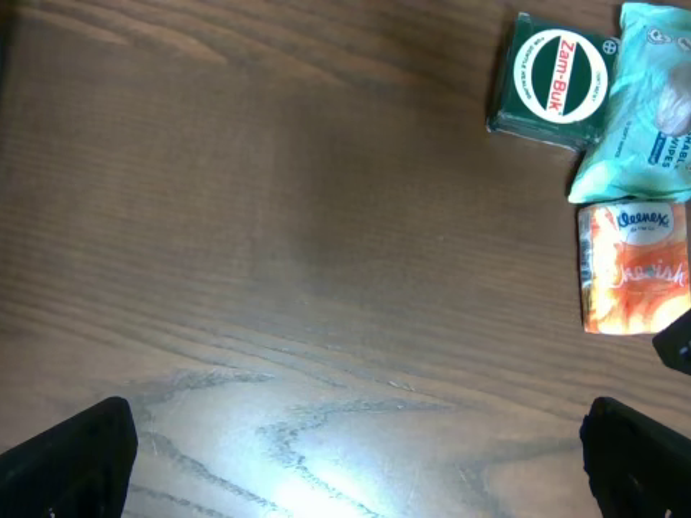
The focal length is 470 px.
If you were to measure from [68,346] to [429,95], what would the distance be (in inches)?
10.44

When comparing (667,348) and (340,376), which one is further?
(340,376)

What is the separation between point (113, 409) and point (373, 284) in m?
0.199

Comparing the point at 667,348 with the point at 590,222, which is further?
the point at 590,222

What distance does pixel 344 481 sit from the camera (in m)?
0.272

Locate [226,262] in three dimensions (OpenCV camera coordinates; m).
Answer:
(-0.071, 0.002, 0.282)

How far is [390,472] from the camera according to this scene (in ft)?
0.894

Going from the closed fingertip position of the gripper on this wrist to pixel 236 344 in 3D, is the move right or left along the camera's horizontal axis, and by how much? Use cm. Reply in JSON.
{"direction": "left", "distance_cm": 6.5}

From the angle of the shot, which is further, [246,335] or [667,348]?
[246,335]

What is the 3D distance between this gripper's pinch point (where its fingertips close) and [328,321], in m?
0.184

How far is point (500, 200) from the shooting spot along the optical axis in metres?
0.284

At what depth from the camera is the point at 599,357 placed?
0.277 metres

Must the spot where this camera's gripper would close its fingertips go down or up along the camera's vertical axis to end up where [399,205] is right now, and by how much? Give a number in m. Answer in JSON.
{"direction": "up", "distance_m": 0.067}

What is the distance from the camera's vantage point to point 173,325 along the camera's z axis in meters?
0.279

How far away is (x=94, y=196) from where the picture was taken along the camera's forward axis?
0.284m

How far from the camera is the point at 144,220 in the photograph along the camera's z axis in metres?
0.283

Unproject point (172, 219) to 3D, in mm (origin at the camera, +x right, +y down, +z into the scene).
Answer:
(-104, -24, 283)

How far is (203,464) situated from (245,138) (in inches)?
7.68

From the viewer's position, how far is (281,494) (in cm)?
27.2

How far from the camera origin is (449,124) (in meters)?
0.287

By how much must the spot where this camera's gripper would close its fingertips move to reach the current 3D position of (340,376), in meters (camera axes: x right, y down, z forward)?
(-0.004, 0.035, 0.182)

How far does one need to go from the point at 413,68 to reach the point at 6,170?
0.257 m

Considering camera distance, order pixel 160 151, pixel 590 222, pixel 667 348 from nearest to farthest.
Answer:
pixel 667 348 < pixel 590 222 < pixel 160 151

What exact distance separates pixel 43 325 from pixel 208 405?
0.109m

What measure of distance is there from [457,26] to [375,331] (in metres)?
0.197

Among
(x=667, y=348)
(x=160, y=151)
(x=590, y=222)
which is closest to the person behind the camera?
(x=667, y=348)

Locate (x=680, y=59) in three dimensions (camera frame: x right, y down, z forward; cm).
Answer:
(18.8, -11.2, 25.6)
